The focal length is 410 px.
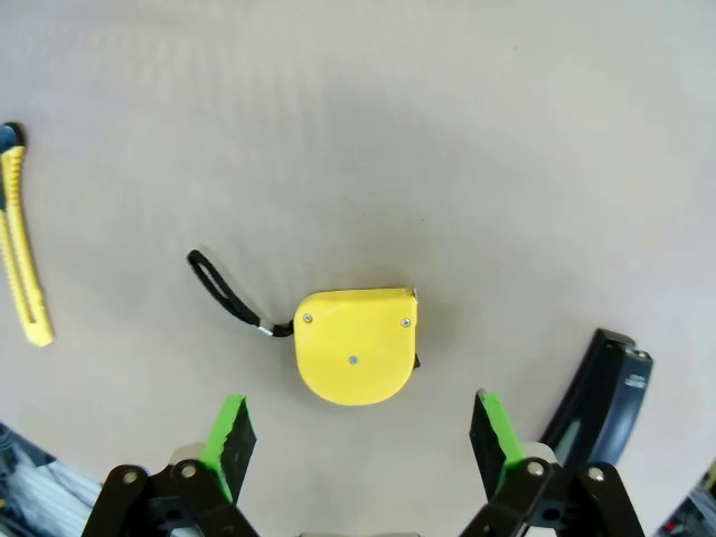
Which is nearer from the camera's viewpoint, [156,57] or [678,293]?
[156,57]

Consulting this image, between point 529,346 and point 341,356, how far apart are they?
10.9 cm

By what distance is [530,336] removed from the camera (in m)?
0.214

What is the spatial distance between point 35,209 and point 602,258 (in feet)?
1.108

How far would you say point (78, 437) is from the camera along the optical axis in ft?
0.777

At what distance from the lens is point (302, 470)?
0.239 m

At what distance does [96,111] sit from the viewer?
175 millimetres

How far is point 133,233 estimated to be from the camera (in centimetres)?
19.5

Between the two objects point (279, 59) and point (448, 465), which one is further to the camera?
point (448, 465)

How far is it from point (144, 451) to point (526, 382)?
0.841ft

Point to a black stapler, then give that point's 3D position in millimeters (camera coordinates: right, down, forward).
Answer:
(599,382), at (138, 60, 199)

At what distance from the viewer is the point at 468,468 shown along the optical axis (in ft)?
0.790

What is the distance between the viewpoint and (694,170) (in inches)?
7.32

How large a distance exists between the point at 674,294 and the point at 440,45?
0.212 meters

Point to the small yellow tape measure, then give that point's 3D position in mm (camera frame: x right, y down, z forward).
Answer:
[352, 348], at (-2, 34, 189)

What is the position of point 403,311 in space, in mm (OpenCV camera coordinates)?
(21, 16, 186)

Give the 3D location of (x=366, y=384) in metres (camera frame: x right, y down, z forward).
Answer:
(0.004, 0.053, 0.195)

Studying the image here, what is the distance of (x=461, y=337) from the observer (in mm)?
213

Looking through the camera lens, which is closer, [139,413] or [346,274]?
[346,274]
